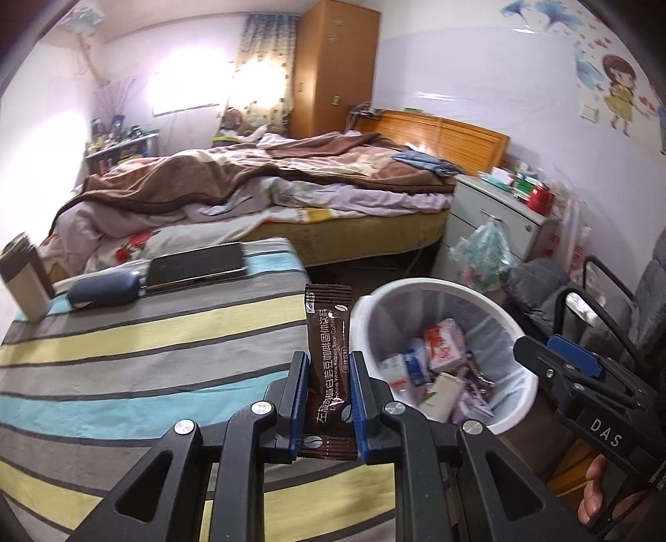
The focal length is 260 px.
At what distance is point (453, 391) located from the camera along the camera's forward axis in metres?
0.260

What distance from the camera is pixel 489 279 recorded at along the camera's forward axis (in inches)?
30.50

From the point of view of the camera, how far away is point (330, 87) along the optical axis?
1.780 metres

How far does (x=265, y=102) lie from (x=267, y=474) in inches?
115.49

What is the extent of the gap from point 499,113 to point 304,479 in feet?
5.331

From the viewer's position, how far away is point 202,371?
0.206 metres

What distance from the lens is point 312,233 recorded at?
0.806m

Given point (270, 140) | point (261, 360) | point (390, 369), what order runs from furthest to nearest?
point (270, 140) > point (390, 369) > point (261, 360)

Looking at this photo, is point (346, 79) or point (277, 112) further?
point (277, 112)

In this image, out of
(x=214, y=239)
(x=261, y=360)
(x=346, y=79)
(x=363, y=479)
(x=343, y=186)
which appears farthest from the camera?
(x=346, y=79)

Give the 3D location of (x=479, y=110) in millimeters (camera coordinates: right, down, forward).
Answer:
(847, -958, 1098)

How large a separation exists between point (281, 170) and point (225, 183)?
199 mm

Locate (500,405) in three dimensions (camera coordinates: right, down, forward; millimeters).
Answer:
(218, 167, 245)

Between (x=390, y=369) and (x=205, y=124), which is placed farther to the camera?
(x=205, y=124)

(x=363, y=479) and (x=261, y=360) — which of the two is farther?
(x=261, y=360)

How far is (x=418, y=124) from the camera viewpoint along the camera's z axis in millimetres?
1438

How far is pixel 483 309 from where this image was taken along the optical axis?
33.3 centimetres

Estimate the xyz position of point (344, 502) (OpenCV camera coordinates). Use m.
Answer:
(0.009, 0.161, 0.126)

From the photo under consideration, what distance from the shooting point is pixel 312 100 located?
72.34 inches

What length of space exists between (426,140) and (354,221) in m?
1.012

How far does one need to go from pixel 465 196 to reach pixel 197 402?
1008mm

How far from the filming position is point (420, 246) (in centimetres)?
101.0

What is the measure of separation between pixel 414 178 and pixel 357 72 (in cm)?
159.3
